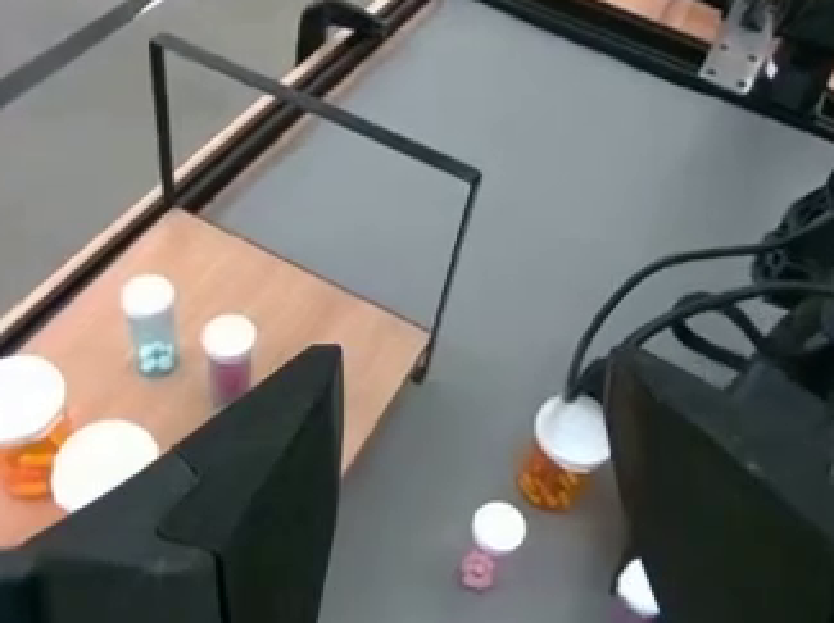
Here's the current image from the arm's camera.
Could you tell me the side and height adjustment to line the gripper up with the white cap @ (11, 408) (cm)? Reply in plain English. -> Translate 18.1 cm left and 13.8 cm down.
How much reach is still needed along the approach axis to get level with the white cap @ (11, 408) (cm)? Reply in plain English. -> Approx. 21.7 cm.
